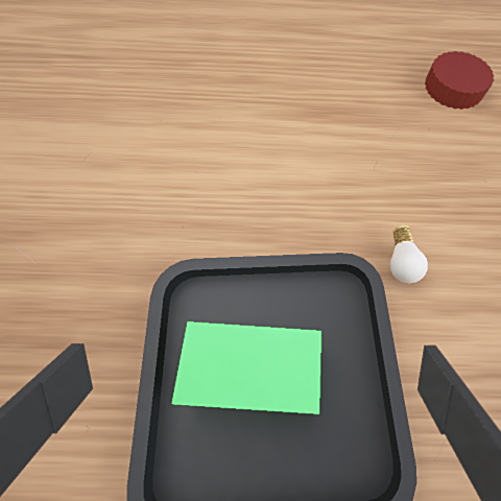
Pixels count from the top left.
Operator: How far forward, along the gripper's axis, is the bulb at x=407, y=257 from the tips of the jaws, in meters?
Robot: About 0.100m along the axis.
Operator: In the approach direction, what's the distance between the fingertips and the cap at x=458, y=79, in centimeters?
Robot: 21.6cm or so.
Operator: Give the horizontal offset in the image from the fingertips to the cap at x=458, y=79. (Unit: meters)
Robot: Something like 0.156m to the right.
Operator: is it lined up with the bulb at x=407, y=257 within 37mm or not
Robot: no
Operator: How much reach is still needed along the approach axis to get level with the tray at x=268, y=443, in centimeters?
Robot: That'd be 4.6cm.
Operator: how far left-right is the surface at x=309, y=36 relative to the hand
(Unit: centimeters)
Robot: 3.2cm to the right, more or less.
